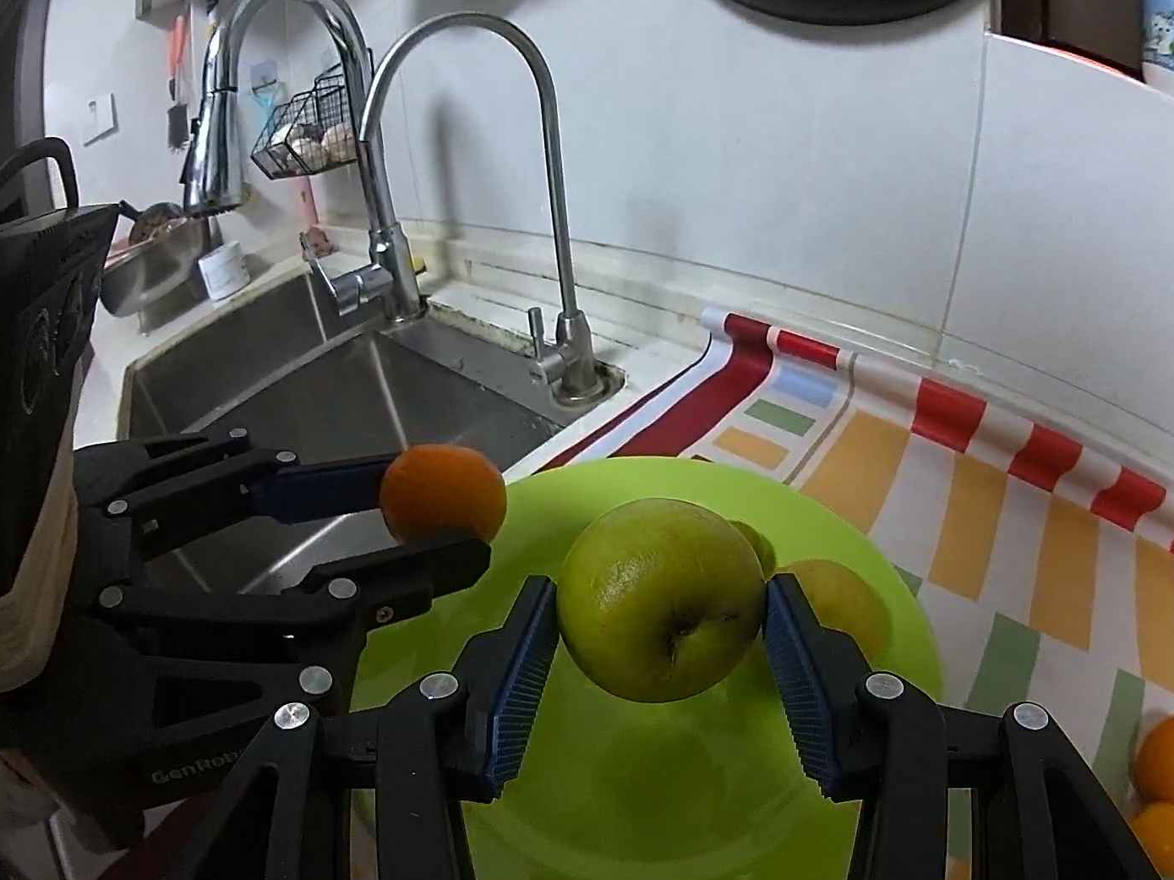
**The arm sets a ruler down so it separates the yellowish fruit at (843, 602) from the green apple at (659, 582). Which side of the ruler is the yellowish fruit at (843, 602) on in the image, right or left?**
right

**Which direction, left or right from the camera's perspective, does the green apple at (659, 582) travel if someone pushes it directly toward the yellowish fruit at (843, 602)?**
right

**Suppose a depth sensor's output is colored so far things are bright and near things are dark. Which of the yellowish fruit at (843, 602) or the green apple at (659, 582) shows up darker?**
the green apple

**If the two vertical halves of the frame changed places, would the part of the striped cloth at (1072, 582) be found to the right of the centre line?**
no

